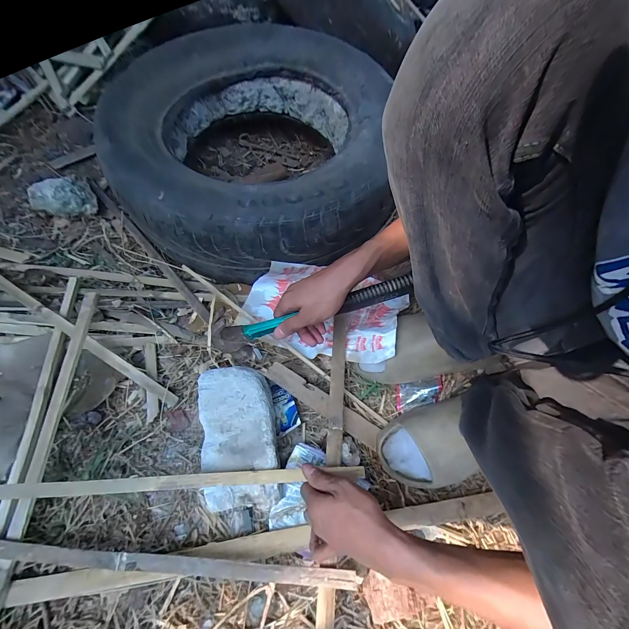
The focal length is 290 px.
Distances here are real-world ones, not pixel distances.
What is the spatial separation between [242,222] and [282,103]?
0.49 m

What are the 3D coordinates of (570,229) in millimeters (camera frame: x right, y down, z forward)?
(188, -63, 211)

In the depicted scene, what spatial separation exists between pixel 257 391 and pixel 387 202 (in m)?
0.41

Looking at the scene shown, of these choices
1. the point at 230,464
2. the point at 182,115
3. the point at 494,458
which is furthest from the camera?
the point at 182,115

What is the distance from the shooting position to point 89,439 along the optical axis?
0.47 m

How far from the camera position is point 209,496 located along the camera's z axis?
388mm

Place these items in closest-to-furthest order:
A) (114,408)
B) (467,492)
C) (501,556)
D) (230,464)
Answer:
(501,556) → (230,464) → (467,492) → (114,408)

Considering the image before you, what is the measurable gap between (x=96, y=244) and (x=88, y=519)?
52.0cm

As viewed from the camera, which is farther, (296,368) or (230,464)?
(296,368)

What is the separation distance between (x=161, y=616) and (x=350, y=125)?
833mm

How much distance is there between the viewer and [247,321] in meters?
0.53

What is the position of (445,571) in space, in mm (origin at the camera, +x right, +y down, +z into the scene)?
(124, 243, 272)

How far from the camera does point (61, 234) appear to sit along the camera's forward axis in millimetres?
617

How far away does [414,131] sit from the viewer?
0.553 feet

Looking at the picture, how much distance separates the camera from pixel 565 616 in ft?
0.39

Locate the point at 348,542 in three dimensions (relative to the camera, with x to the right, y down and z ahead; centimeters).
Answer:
(3.6, 24.6, 31.0)

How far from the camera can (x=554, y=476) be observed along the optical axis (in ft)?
0.57

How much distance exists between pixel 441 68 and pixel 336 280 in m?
0.23

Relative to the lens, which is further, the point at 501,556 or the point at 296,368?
the point at 296,368

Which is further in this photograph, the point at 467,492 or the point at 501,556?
the point at 467,492

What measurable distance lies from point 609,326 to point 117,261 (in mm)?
774

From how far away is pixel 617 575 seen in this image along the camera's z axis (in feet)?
0.36

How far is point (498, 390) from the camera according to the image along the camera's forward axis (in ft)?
1.20
